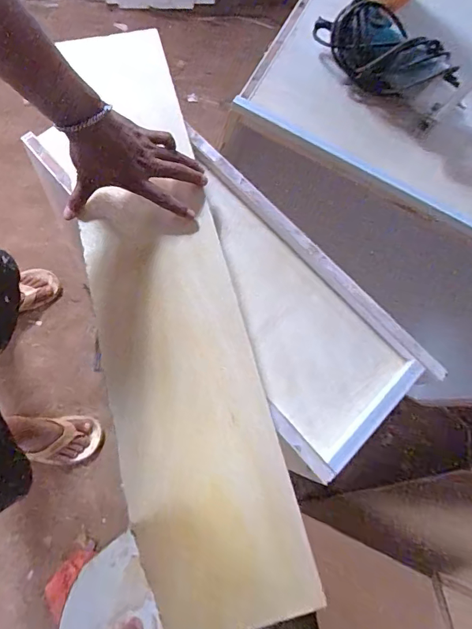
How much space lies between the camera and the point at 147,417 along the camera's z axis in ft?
1.723

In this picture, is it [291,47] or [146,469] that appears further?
[291,47]

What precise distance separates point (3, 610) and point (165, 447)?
3.186 feet

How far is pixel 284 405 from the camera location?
2.004 feet

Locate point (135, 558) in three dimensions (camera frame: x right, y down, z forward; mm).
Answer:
(-101, 226, 472)

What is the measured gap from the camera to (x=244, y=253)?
0.604 meters

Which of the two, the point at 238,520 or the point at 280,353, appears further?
the point at 280,353

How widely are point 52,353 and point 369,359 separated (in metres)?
0.980

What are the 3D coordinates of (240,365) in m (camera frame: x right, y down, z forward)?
(0.000, 0.052, 0.537)

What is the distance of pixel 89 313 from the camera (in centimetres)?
135.0

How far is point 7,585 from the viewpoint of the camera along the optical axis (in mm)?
1164

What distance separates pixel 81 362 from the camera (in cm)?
131.6

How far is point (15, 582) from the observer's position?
1.171 metres

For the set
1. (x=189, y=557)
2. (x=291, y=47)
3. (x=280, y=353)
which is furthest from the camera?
(x=291, y=47)

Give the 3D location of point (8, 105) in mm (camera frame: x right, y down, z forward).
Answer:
(-840, -770, 1420)

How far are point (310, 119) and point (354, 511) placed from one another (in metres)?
0.862

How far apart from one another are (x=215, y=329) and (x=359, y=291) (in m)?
0.200

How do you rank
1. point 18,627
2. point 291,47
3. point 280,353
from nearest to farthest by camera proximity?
point 280,353 → point 291,47 → point 18,627

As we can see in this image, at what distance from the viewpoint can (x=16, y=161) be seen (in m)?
1.379

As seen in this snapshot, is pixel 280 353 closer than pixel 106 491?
Yes

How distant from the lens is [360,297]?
610 mm

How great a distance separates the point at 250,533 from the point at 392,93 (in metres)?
0.632

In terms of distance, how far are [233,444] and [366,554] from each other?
939mm
